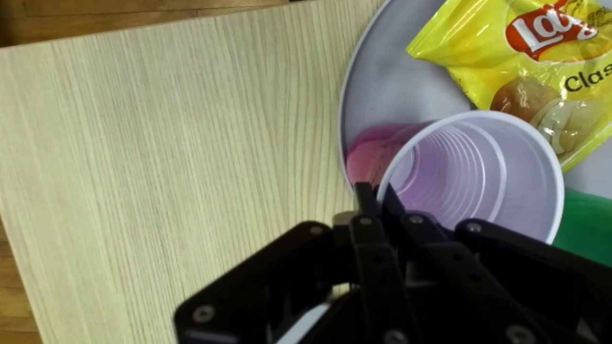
I need to know which is nearer the camera, the surface at (171,261) or the surface at (409,113). Reply in plain English. -> The surface at (409,113) is nearer.
what depth is the purple cup at (458,162) at
Roughly is fine. Reply in plain English. -> About 21 cm from the camera.
Depth reading at the surface at (512,22)? Roughly is fine. Reply in plain English. -> That's 22 cm.
How far do you reckon the surface at (395,25) is from the purple cup at (458,162)? Roughly is fine. Reply in plain English. -> Roughly 11 cm in a straight line.
Using depth, how far is the surface at (282,38) from the surface at (171,261)? Roughly is fine. Reply in plain English. -> Best guess: 22 cm.
Tell me the distance between the camera and the surface at (282,38). Roughly is fine. Reply in plain English. -> It's 27 cm away.
Tell me the distance between the camera and the surface at (395,25). Roughly is fine. Reply in plain English. -> Close to 26 cm.
